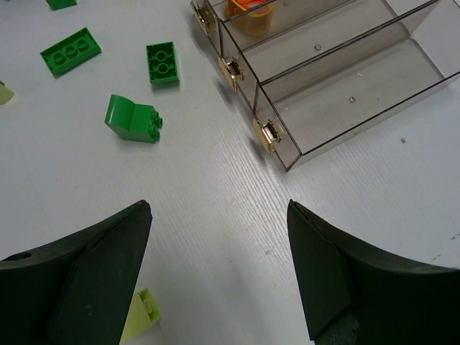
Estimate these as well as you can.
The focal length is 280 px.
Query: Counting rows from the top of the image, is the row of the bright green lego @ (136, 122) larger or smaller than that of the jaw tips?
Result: Smaller.
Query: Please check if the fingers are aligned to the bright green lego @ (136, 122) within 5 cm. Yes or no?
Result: No.
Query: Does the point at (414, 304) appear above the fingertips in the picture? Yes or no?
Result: No.
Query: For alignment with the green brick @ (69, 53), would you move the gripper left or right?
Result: left
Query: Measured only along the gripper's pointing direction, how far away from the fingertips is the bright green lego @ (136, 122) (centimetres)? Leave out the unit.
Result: 14.5
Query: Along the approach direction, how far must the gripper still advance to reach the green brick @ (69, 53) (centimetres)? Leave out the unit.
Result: 25.1
